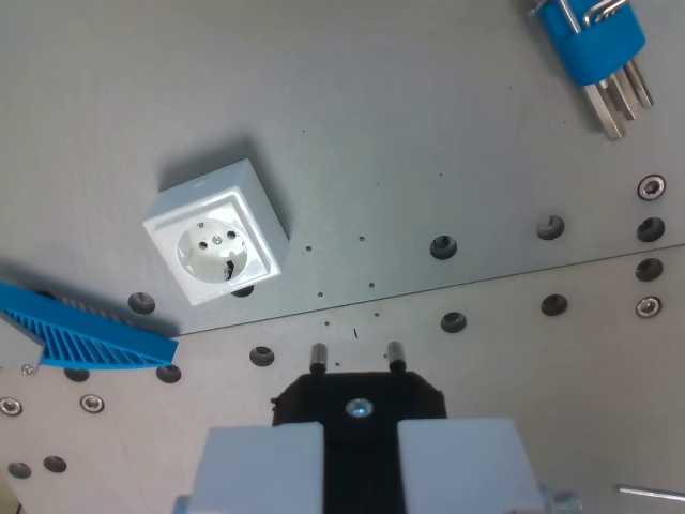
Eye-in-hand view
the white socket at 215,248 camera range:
395 millimeters.
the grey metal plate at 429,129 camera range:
394 millimeters.
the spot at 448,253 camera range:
435 millimeters.
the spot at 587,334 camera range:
470 millimeters.
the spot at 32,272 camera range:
439 millimeters.
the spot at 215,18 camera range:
362 millimeters.
